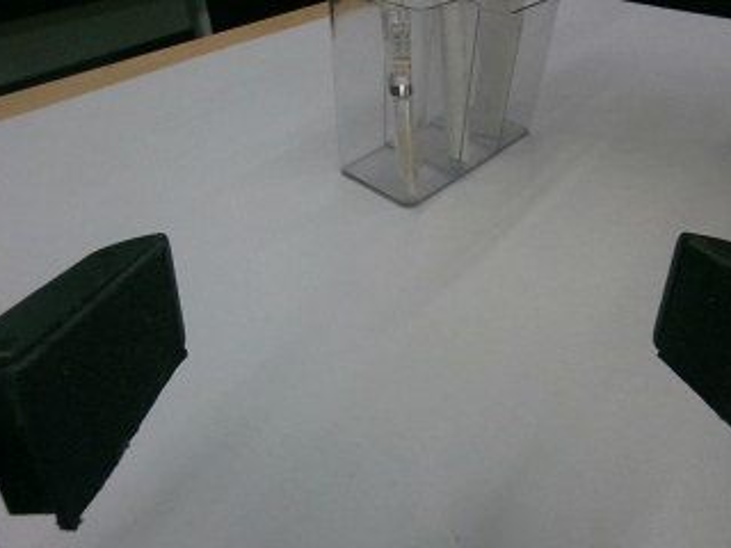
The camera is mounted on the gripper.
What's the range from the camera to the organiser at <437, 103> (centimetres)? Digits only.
24.2
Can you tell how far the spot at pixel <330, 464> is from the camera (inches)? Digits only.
6.6
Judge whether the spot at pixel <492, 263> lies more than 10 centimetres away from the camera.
yes
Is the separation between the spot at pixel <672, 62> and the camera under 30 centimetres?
no
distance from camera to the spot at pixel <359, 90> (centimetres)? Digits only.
24.9
